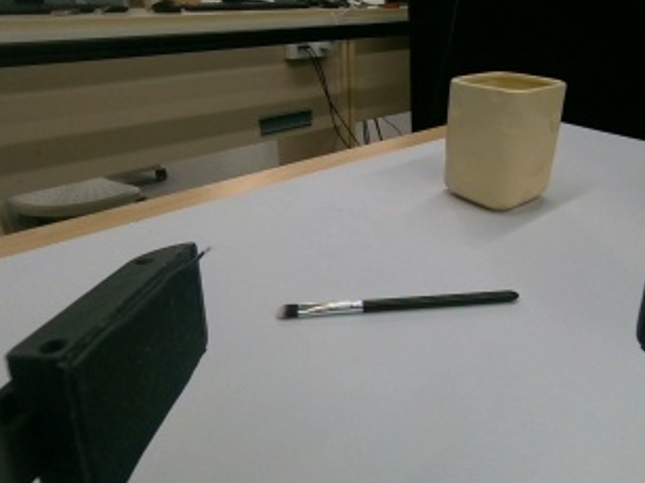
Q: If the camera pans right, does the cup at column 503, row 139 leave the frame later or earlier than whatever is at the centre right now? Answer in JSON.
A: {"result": "later"}
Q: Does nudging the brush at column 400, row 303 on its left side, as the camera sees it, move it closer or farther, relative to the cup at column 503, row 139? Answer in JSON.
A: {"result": "closer"}
